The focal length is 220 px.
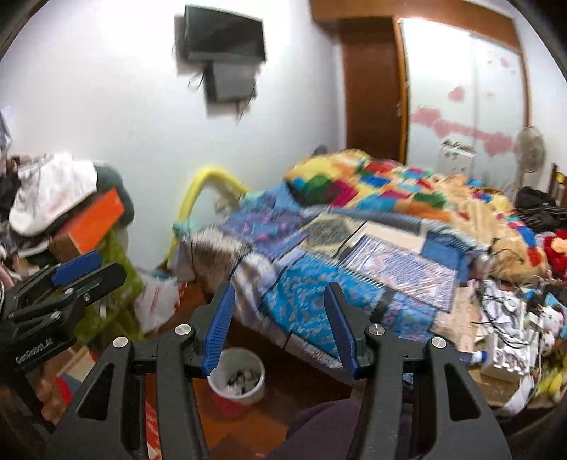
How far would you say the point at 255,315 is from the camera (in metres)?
0.55

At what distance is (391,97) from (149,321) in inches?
127.53

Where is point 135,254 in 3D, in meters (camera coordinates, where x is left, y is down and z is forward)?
(0.802, 0.114, 1.054)

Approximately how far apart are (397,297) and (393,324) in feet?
0.21

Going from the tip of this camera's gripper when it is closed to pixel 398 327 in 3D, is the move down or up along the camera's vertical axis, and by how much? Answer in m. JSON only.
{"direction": "down", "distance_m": 0.166}

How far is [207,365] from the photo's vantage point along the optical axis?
6.8 cm

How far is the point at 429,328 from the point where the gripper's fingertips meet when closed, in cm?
42.6

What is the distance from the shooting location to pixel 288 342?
0.50 meters

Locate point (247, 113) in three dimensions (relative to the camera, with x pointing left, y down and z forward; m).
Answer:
(0.215, -0.902, 1.441)

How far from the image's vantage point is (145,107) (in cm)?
85.5

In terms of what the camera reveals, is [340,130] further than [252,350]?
Yes

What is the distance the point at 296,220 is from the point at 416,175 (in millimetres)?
893

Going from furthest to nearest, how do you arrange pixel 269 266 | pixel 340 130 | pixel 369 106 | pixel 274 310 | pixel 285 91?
1. pixel 340 130
2. pixel 369 106
3. pixel 285 91
4. pixel 269 266
5. pixel 274 310

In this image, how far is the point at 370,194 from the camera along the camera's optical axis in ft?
2.85

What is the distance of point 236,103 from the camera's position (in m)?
1.32

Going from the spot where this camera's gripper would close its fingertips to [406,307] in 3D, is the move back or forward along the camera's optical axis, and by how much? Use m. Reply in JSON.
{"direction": "forward", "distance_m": 0.269}

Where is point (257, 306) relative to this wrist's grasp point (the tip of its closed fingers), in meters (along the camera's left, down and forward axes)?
(0.052, 0.152, 0.417)

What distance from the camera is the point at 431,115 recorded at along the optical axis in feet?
4.99

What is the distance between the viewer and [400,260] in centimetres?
52.7

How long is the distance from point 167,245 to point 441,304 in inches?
53.16

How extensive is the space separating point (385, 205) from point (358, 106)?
2.44m

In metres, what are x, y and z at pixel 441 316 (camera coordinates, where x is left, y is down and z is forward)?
(-0.361, 0.182, 0.353)

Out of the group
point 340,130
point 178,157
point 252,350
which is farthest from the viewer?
point 340,130

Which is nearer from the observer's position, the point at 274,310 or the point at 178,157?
the point at 274,310

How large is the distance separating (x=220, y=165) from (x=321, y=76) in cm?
181.2

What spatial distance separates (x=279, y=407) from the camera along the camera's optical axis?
1.937 ft

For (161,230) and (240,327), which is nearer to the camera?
(240,327)
